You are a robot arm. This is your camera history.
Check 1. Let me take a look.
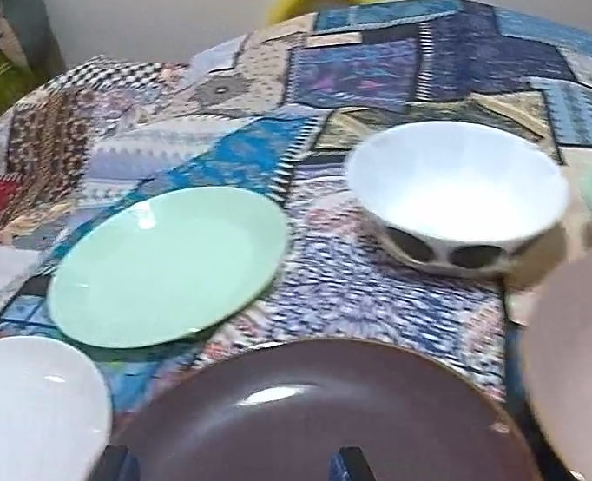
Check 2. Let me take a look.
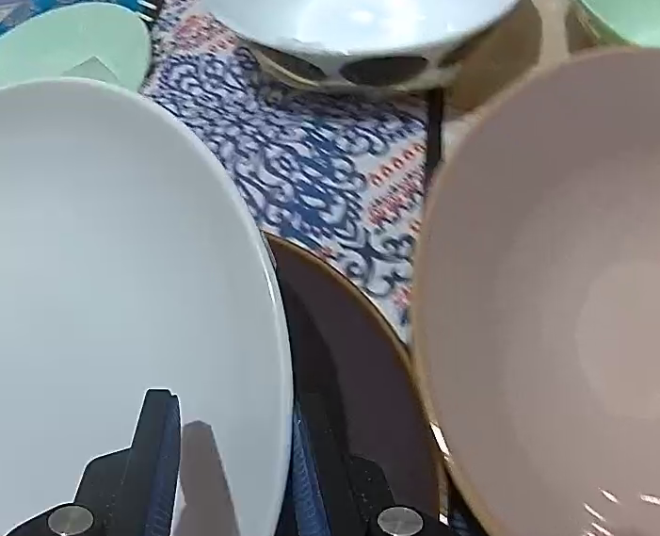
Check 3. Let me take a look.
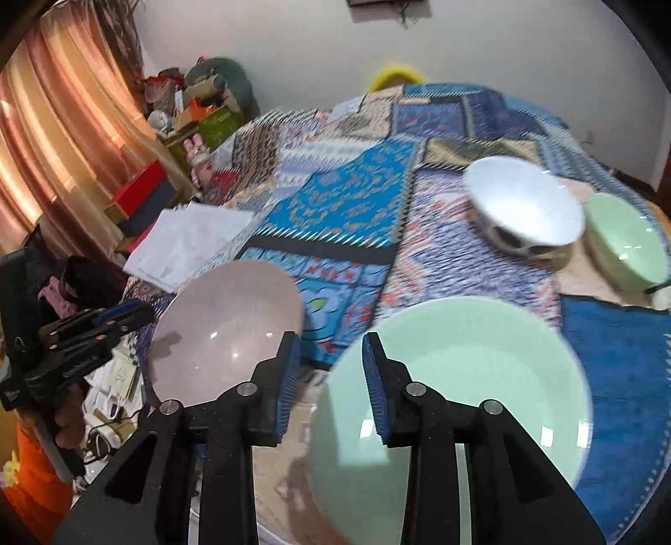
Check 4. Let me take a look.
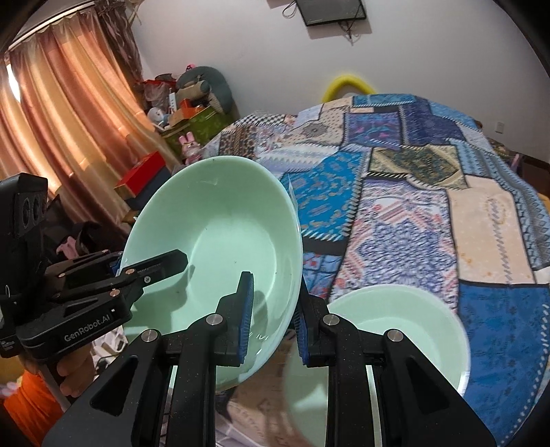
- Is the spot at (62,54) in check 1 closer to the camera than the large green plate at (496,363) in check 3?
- no
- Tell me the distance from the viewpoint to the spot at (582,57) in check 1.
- 65.6 centimetres
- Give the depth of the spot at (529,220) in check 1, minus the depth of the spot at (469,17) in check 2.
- 9.8 centimetres
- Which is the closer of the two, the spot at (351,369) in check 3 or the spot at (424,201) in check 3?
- the spot at (351,369) in check 3
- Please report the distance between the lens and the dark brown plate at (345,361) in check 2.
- 16.0 centimetres
